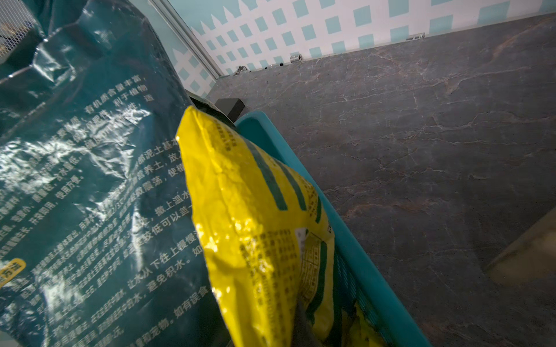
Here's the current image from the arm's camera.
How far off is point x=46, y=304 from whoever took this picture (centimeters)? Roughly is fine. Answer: 13 cm.
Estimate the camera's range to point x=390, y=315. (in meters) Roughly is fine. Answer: 0.10 m.
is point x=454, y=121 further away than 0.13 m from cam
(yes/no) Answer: Yes.
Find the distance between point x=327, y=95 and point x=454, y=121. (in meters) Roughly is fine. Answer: 0.19 m.
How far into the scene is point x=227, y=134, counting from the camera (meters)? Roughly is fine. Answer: 0.08 m.
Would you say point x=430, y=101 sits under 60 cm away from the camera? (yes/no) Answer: Yes.
